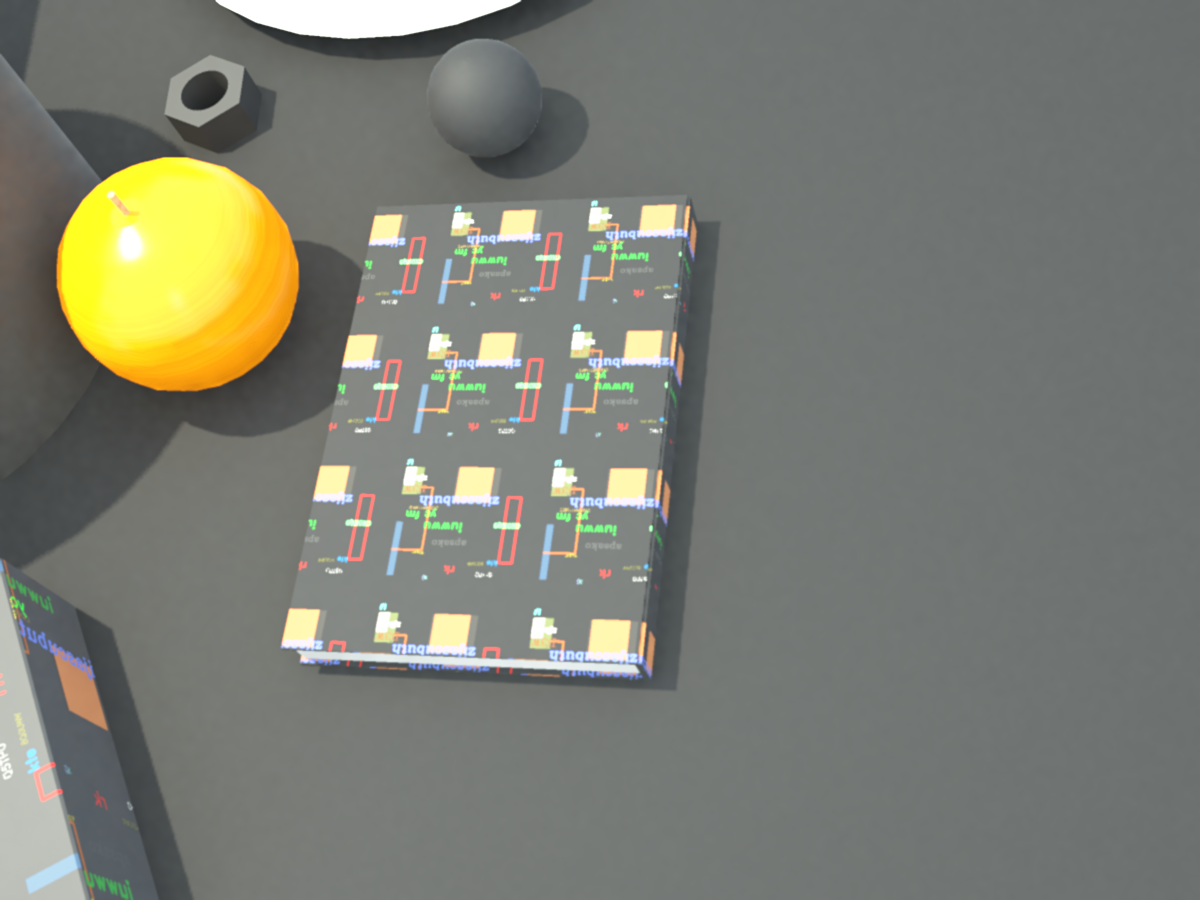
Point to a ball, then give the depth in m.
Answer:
(484, 98), 0.515 m

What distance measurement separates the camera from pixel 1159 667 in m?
0.412

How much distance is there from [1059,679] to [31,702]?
11.98 inches

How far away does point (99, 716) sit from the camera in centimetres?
47.3

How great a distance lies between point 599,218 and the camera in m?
0.507

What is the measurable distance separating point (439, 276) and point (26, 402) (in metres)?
0.156

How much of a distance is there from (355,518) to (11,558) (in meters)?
0.138

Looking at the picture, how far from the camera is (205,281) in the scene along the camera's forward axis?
47.3cm

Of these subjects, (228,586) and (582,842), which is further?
(228,586)

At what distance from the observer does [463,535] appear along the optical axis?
1.516 feet

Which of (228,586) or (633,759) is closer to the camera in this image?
(633,759)

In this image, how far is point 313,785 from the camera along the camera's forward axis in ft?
1.484

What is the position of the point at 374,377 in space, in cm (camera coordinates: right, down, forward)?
(-7.8, -2.5, 49.7)

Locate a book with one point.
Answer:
(502, 442)

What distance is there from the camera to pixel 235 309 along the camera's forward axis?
1.580 feet

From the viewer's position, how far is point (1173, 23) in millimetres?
510

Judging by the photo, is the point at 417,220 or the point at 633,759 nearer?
the point at 633,759

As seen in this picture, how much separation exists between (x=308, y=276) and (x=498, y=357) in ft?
0.326

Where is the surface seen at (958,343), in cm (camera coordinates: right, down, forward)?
(11.7, -3.5, 47.2)
